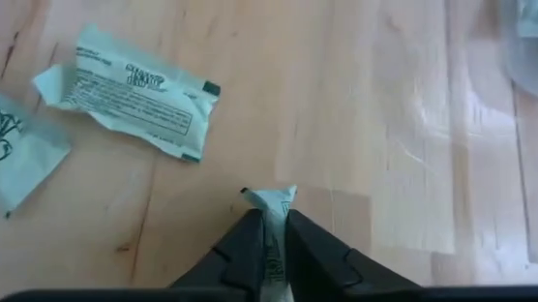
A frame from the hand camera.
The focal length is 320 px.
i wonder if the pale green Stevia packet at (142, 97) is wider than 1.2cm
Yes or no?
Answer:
Yes.
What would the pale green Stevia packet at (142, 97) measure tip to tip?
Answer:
4.8cm.
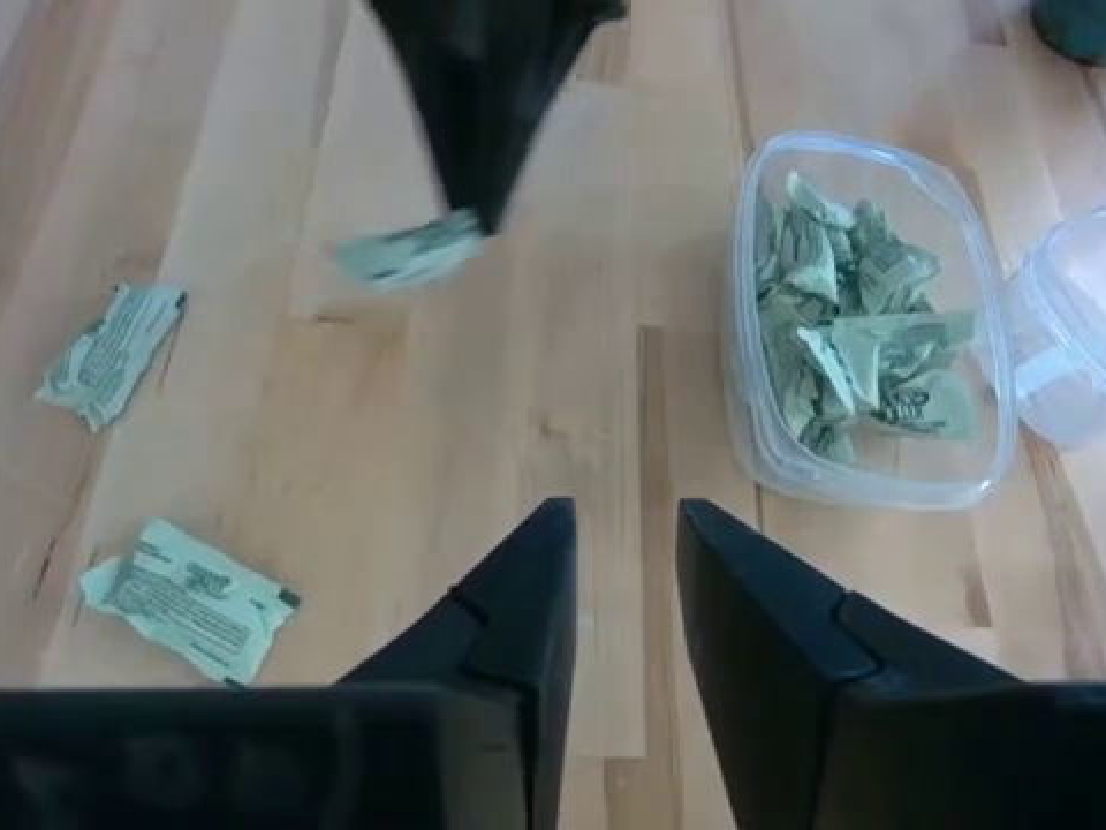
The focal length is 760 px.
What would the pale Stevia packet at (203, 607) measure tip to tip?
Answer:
5.1cm.
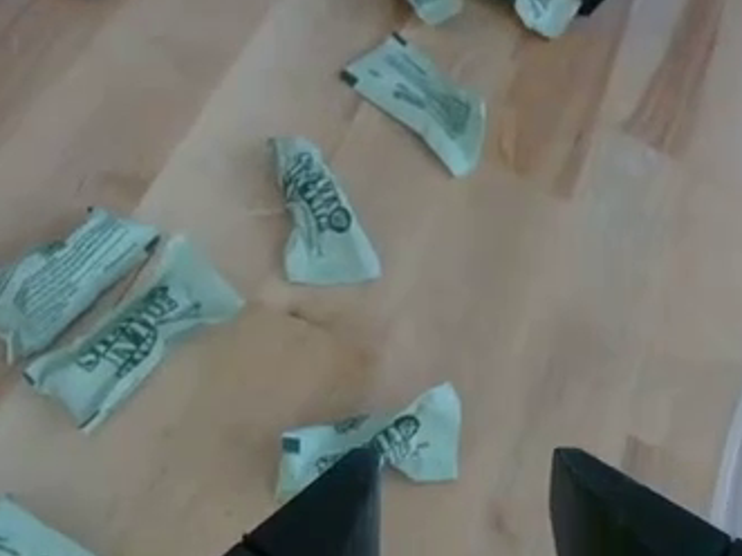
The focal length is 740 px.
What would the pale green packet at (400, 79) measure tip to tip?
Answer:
5.7cm.
